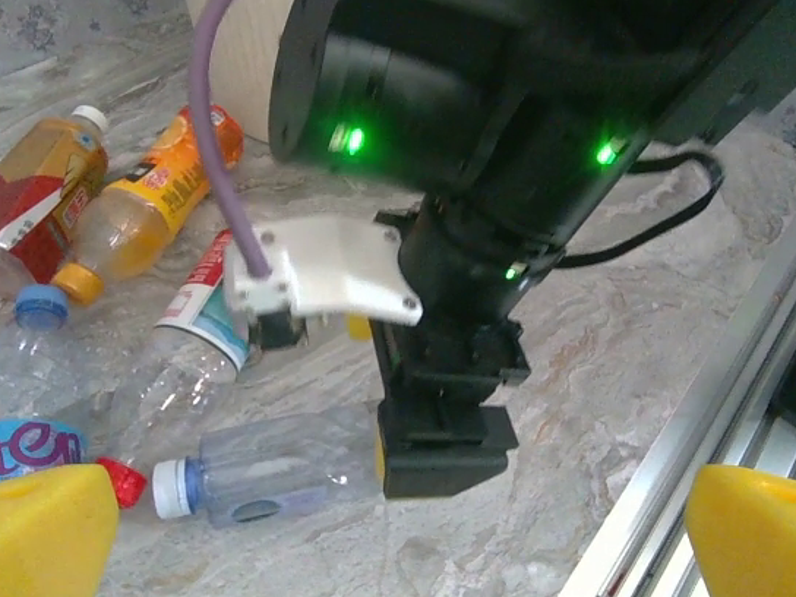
L/R offset to the orange bottle at (151, 208) from the tips?
1: left: 0.186 meters
2: right: 0.186 meters
=> 1
Find the left/right offset of the red label at (27, 193) relative to the tips of the gripper.
1: left: 0.272 meters
2: right: 0.272 meters
=> 1
Distance the end effector must still advance to draw level with the red label at (27, 193)?
1: 0.331 meters
2: 0.198 meters
3: 0.551 meters
4: 0.119 meters
=> 1
How far does the hand need to go straight ahead to be even with the orange bottle at (151, 208)?
1: 0.156 meters
2: 0.231 meters
3: 0.341 meters
=> 3
